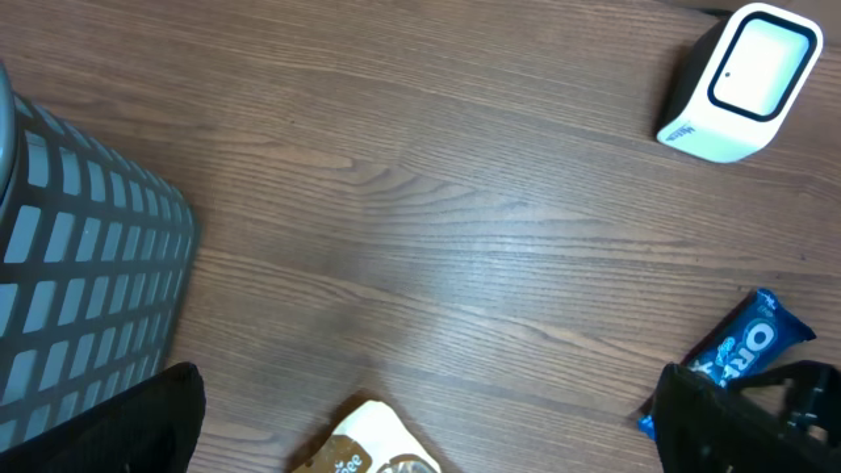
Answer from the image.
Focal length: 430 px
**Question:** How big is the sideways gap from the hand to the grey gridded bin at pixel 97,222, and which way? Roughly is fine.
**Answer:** 18 cm left

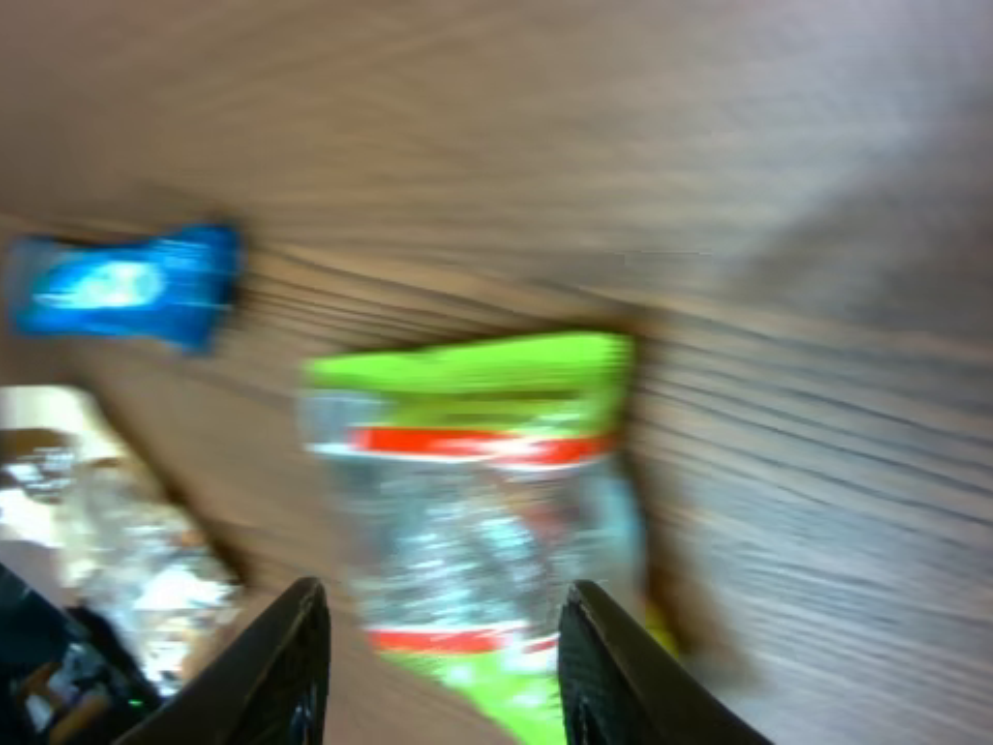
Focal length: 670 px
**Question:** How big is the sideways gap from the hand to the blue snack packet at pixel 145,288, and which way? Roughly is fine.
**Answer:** 13 cm left

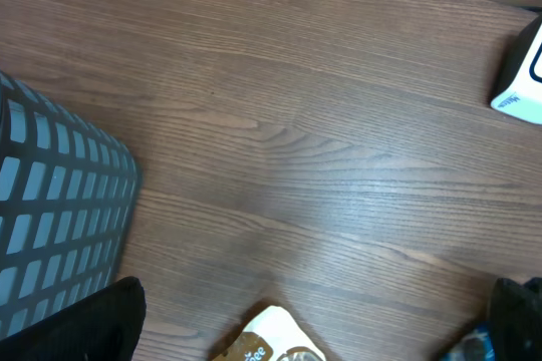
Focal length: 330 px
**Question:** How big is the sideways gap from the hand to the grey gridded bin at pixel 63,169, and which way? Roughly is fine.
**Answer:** 18 cm left

